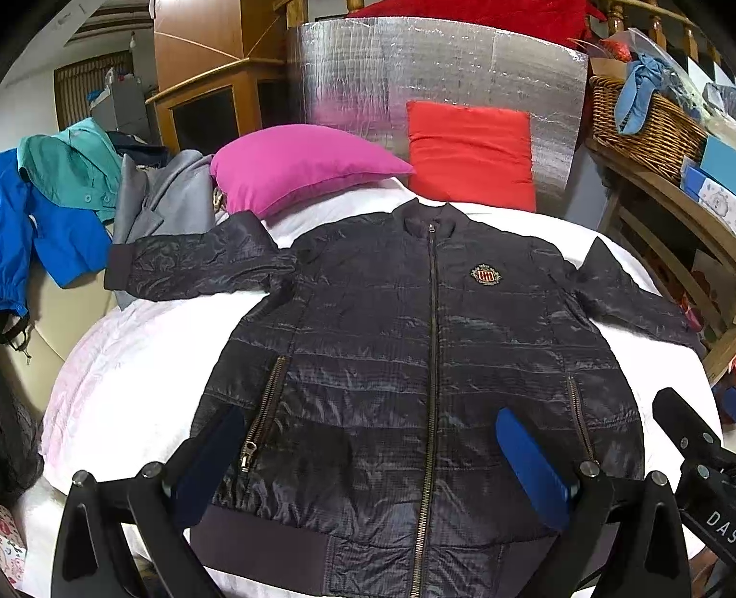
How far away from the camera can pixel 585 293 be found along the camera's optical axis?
1.143 ft

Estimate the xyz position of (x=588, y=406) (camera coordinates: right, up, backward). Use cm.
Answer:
(25.3, -11.8, -25.3)

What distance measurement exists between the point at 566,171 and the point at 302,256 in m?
0.979

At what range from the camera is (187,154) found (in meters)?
0.625

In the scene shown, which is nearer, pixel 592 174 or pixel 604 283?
pixel 604 283

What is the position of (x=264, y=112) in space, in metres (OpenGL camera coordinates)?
(-0.338, 0.621, -0.789)

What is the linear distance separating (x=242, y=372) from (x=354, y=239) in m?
0.328

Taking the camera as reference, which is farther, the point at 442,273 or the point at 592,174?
the point at 592,174

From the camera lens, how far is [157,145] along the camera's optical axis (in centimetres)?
65.1

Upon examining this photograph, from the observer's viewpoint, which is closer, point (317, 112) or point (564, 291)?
point (564, 291)

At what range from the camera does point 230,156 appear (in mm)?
545

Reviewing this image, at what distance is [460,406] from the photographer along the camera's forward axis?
273mm

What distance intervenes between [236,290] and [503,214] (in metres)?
0.635

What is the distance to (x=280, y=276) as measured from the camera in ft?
1.411

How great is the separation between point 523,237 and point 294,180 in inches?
18.10

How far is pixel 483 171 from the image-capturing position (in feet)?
2.482

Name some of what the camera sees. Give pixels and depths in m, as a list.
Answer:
- white bed cover (143, 347): 0.384 m
- red pillow (470, 155): 0.765 m
- silver foil panel (437, 73): 0.736 m
- black quilted zip jacket (393, 338): 0.352 m
- pink pillow (297, 165): 0.506 m

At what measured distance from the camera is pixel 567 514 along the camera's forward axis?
4.8cm
